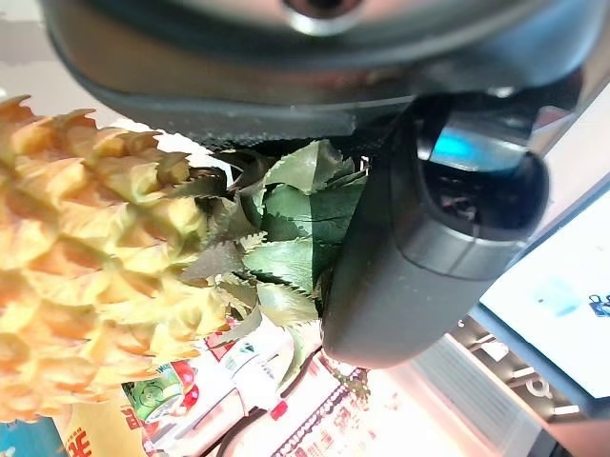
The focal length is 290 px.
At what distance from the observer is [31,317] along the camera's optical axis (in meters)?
0.080

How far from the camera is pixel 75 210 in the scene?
0.275ft

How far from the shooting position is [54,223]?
3.21 inches

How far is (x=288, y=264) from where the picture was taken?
0.082 m

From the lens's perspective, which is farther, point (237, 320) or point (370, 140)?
point (237, 320)

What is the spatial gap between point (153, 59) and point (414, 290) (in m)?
0.064

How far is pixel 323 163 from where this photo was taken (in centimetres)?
7.2

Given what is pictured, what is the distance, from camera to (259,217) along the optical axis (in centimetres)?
7.8

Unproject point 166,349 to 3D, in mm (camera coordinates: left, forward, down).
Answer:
(50, 95, 36)

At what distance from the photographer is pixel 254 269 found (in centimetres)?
8.3

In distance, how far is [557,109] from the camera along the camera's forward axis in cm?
5.5

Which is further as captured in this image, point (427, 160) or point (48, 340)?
point (48, 340)

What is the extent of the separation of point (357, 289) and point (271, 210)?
0.031 metres

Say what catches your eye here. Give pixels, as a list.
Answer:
- leaves (287, 257)

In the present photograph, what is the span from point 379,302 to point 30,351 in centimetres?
10.0

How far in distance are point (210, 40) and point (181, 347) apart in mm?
89

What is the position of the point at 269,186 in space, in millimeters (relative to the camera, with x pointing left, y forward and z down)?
(13, 76, -14)

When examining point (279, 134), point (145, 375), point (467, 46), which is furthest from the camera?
point (145, 375)
